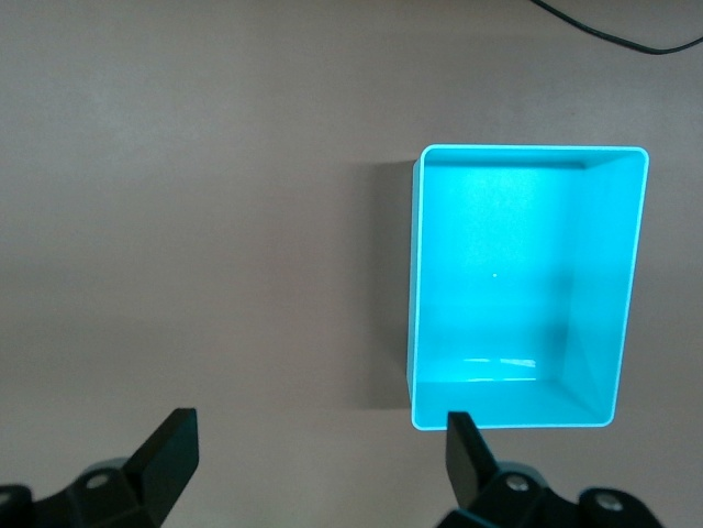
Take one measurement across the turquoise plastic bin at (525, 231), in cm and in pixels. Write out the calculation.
Physical size ≈ 24.7 cm
Edges: (411, 284), (630, 291)
Size in pixels = √((630 - 411)² + (291 - 284)²) = 219 px
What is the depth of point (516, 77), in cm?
51.2
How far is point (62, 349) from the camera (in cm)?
56.0
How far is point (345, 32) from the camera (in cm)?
49.7
